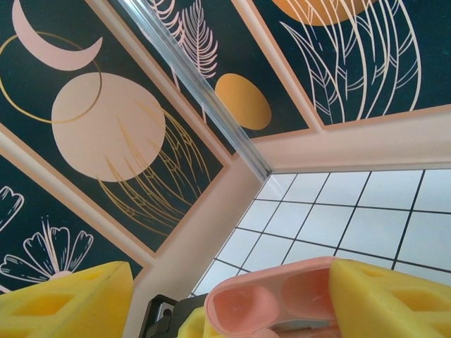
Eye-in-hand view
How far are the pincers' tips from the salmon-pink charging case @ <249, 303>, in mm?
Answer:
12
